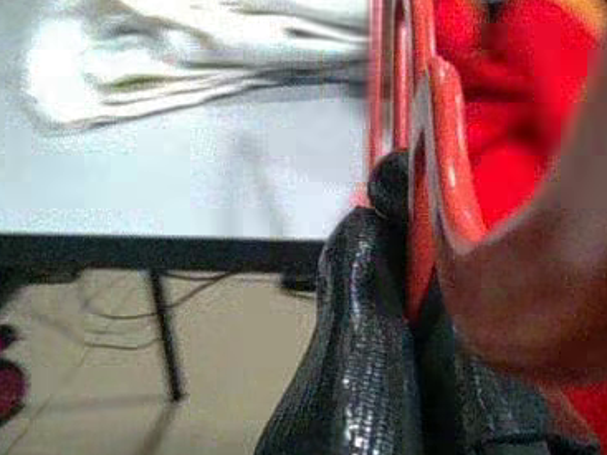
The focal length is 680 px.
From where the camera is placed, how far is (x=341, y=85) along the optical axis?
1.304 feet

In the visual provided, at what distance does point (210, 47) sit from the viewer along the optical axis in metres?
0.39

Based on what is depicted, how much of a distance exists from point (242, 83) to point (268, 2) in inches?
1.94

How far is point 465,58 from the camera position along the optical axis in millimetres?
259

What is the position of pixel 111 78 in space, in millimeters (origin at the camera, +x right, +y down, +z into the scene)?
(-108, -84, 392)

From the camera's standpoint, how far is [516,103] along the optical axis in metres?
0.24

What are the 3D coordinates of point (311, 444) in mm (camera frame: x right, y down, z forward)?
(1, 20, 61)

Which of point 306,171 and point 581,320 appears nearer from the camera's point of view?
point 581,320

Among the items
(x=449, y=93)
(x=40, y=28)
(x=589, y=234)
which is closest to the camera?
(x=589, y=234)

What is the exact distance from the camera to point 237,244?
25.9 cm

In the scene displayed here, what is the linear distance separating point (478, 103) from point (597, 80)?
20.5 cm

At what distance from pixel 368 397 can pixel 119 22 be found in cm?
39.2

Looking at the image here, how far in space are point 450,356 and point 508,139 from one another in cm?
18.7

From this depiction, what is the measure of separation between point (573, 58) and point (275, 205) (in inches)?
5.16

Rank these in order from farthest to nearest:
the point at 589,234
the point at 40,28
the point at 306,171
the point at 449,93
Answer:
1. the point at 40,28
2. the point at 306,171
3. the point at 449,93
4. the point at 589,234

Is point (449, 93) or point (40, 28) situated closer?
point (449, 93)

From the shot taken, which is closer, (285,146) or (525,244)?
(525,244)

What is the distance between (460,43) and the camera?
26.6 cm

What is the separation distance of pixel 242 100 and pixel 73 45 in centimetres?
12.4

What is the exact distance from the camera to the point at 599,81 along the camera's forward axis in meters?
0.05

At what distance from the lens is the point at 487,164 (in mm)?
231

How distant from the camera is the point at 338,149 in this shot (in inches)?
12.77

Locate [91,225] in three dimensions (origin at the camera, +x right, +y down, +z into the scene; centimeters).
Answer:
(-8.4, -0.1, 27.6)
